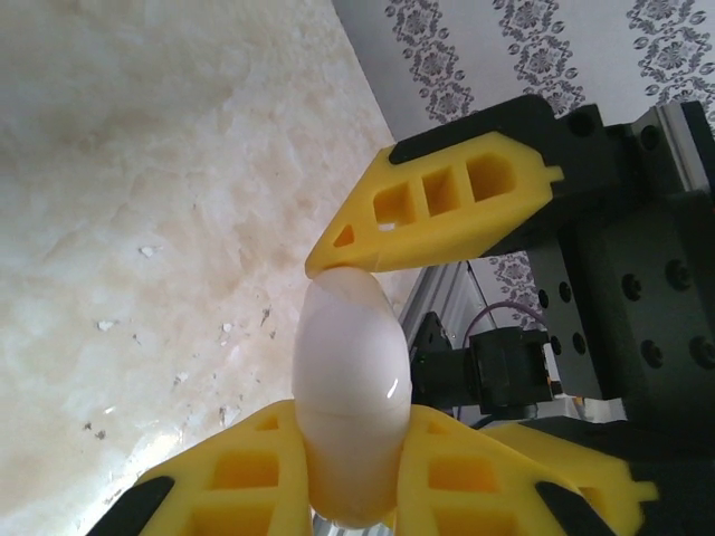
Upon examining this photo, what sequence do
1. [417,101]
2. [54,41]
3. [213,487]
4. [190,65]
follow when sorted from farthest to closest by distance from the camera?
[417,101] > [190,65] > [54,41] > [213,487]

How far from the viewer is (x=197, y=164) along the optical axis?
0.311 m

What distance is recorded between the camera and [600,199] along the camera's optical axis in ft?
0.350

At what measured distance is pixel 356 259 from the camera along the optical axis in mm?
110

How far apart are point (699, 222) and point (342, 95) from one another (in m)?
0.484

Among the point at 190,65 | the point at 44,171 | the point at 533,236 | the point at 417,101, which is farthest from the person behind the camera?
the point at 417,101

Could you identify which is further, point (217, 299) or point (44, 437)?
point (217, 299)

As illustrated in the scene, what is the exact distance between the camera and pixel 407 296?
54.1cm

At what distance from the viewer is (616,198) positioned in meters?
0.107

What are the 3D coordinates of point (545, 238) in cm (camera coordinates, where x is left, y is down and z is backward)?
(-6.2, -1.0, -13.8)

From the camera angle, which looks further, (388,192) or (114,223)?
(114,223)

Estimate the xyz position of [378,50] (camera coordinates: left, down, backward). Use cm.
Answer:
(-4.1, -32.4, -64.2)

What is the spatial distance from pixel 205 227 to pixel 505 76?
0.491m

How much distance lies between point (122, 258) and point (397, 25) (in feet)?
1.763

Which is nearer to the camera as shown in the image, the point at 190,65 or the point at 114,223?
the point at 114,223

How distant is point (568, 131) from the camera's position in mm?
101

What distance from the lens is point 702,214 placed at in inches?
3.62

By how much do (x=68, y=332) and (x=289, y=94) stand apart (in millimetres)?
307

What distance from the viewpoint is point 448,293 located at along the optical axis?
0.655 meters

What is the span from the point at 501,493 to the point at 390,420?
20 mm

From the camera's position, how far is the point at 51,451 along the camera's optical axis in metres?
0.199

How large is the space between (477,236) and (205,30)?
335mm

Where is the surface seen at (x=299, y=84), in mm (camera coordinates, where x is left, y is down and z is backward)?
(51, -192, -449)
